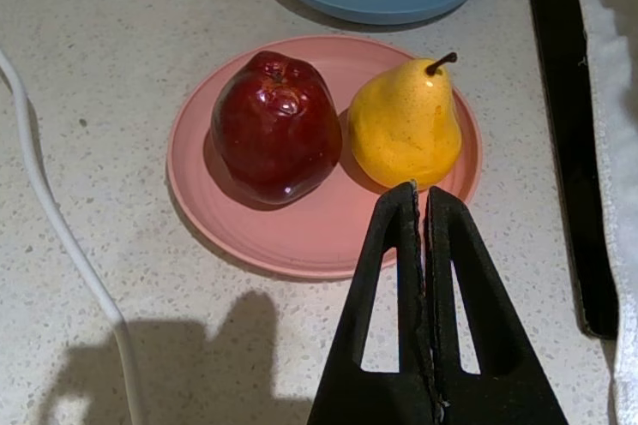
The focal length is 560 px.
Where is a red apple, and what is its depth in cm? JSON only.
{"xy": [276, 134], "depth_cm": 29.0}
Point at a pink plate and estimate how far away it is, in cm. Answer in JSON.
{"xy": [299, 238], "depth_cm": 33.4}
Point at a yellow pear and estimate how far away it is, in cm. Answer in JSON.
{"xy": [402, 121], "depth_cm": 31.0}
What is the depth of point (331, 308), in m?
0.318
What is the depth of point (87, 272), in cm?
31.9
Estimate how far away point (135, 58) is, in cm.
41.5
